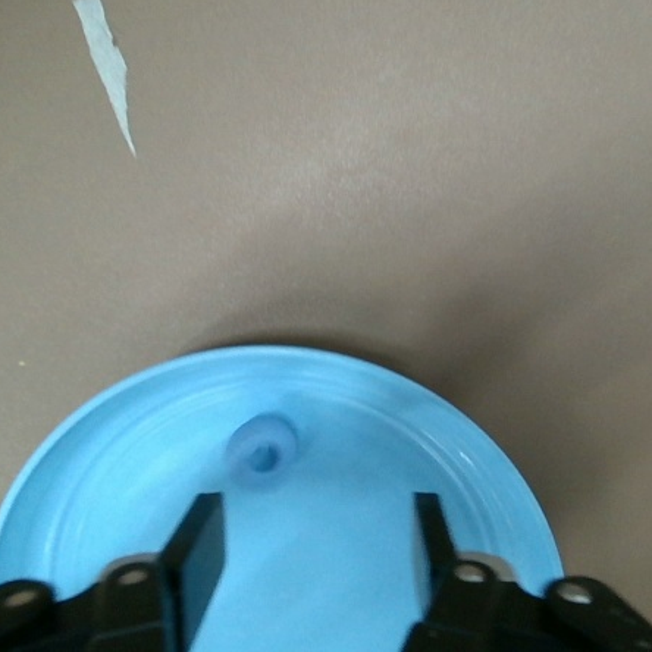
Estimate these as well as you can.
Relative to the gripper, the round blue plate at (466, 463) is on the right.
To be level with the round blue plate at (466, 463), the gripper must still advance 1.1 inches.
